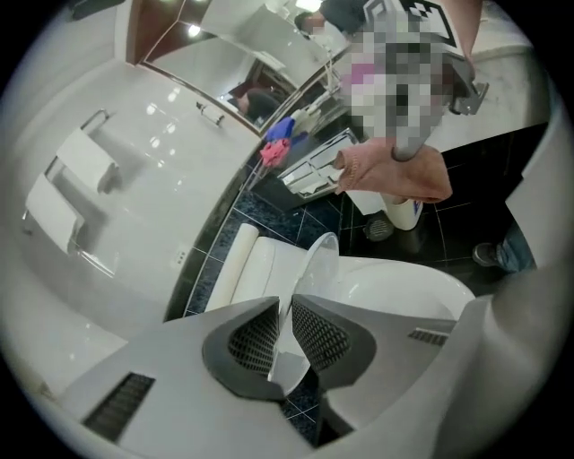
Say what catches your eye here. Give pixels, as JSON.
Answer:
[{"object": "bowl", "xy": [404, 296]}]

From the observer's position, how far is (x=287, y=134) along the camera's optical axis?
1.713ft

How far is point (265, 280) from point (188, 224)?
0.36 m

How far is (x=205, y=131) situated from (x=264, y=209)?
19.55 inches

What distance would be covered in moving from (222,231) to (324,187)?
0.44m

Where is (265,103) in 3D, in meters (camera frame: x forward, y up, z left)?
(0.621, 0.727, 0.110)

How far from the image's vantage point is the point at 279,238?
704mm

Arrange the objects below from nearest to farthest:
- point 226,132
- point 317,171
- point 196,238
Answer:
point 317,171, point 196,238, point 226,132

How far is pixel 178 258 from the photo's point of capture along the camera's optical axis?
1.365 feet

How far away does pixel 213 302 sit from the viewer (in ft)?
1.38

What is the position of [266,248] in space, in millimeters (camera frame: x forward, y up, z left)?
(459, -73, 59)

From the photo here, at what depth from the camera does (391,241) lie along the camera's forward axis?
0.73 meters

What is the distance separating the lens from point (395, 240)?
713mm

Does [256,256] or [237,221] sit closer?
[256,256]

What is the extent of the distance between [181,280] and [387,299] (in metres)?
0.68

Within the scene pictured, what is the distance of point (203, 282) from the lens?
456 mm

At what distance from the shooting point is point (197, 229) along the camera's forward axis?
0.48 m
